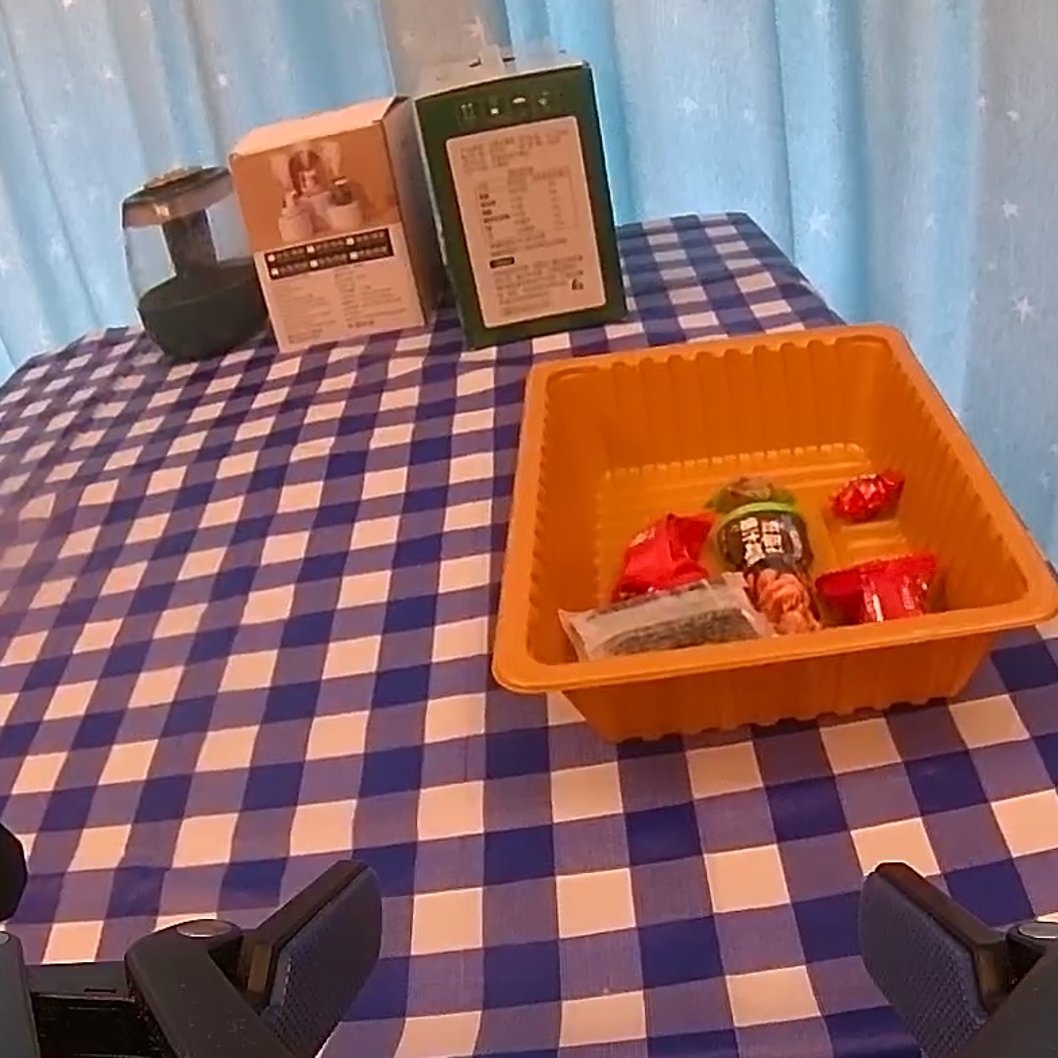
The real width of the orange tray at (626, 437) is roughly 22 centimetres.
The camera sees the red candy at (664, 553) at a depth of 48 centimetres.
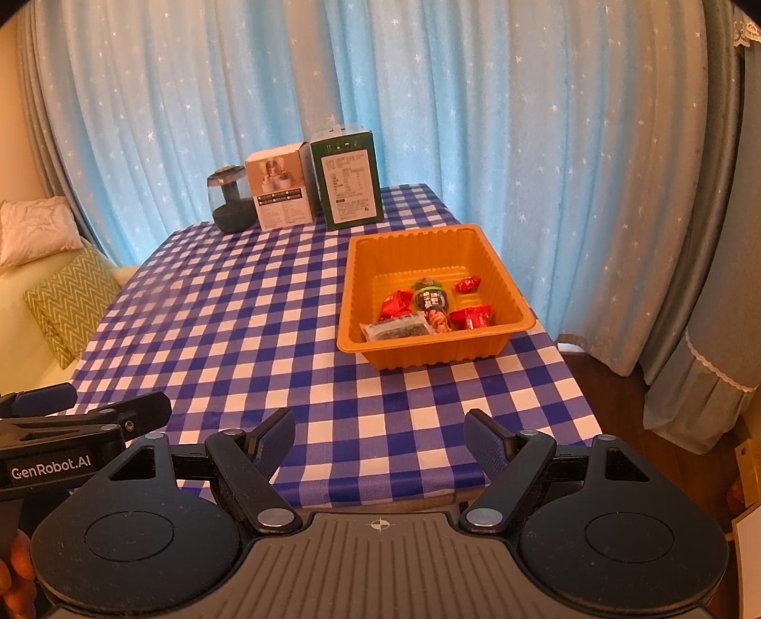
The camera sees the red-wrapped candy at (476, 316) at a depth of 43 centimetres.
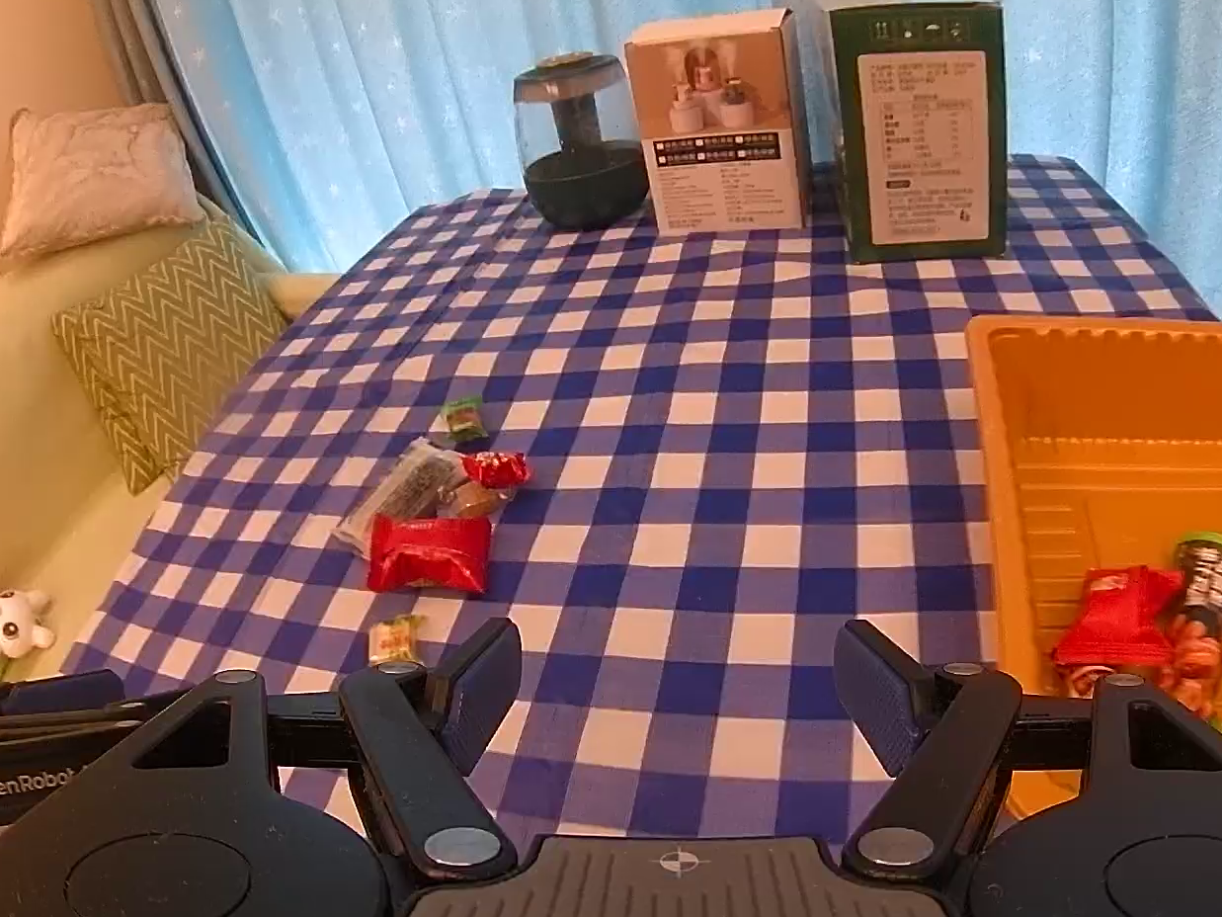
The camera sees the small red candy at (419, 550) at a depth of 36 centimetres.
